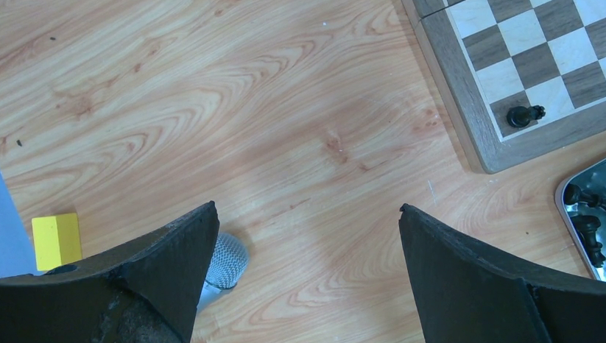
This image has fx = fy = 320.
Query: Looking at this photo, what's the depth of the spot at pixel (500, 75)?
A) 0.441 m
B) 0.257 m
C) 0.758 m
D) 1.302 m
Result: B
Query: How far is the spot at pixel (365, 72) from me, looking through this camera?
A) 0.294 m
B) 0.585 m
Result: A
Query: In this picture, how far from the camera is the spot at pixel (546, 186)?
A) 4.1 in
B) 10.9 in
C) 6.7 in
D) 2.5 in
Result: B
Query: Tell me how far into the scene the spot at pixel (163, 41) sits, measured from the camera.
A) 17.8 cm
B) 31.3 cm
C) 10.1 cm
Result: B
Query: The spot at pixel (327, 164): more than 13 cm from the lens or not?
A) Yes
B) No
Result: A
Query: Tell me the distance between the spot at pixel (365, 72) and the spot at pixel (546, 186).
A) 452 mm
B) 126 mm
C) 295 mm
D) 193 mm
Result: D
